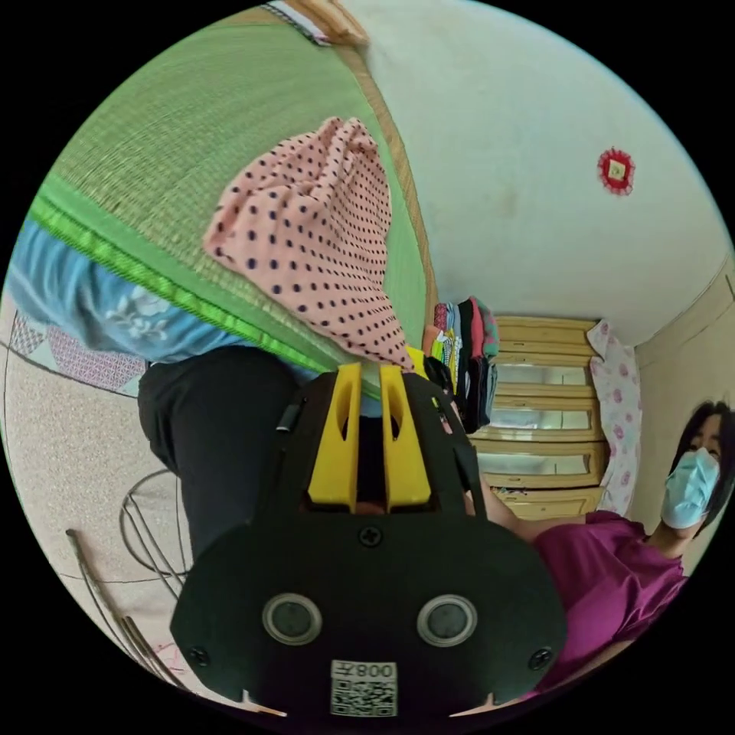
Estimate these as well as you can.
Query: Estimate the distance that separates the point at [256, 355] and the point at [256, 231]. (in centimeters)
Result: 11.2 cm
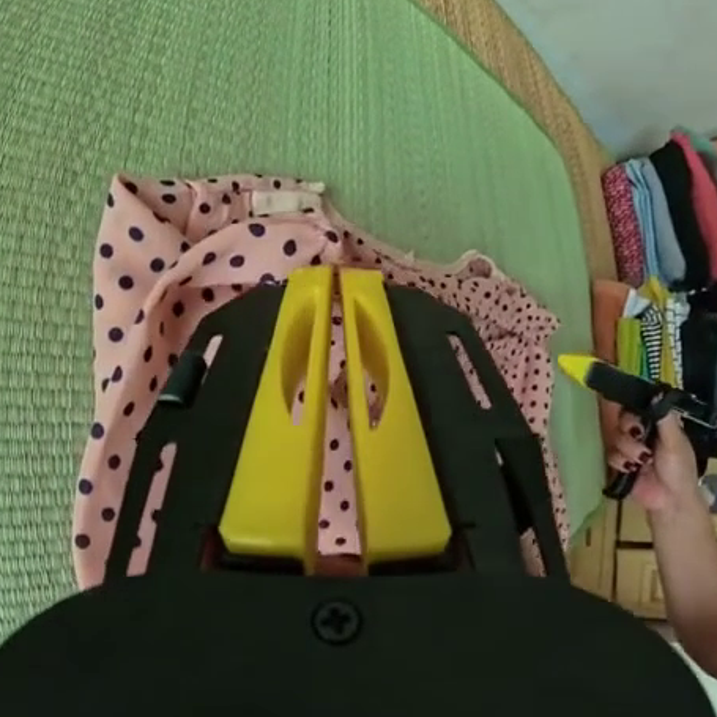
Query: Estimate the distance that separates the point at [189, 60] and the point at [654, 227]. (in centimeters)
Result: 128.0 cm
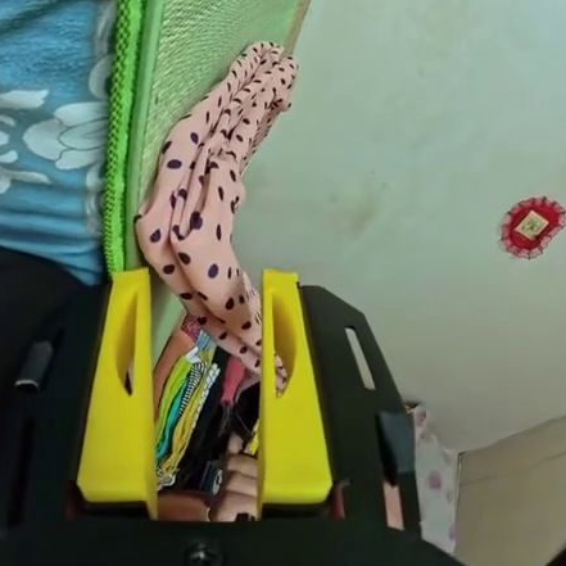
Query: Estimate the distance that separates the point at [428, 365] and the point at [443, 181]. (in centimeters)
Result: 124.8 cm
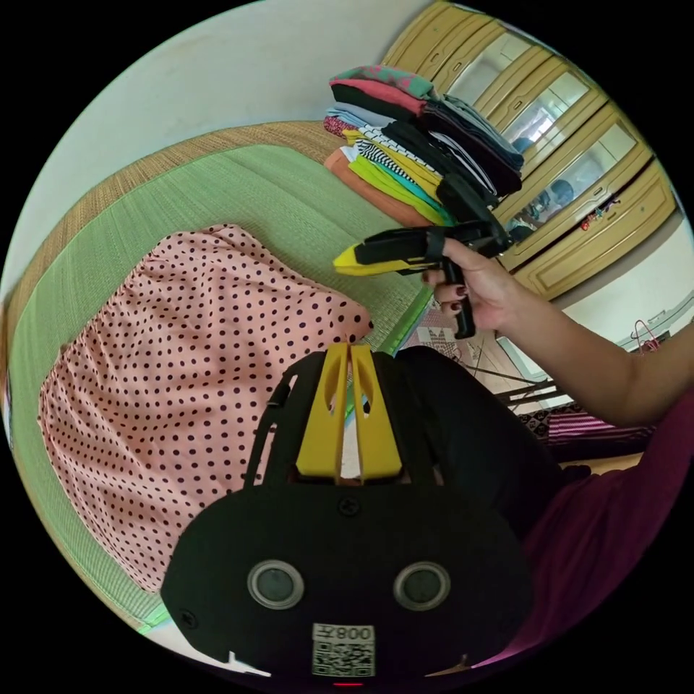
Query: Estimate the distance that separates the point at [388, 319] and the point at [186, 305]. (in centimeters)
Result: 37.1 cm
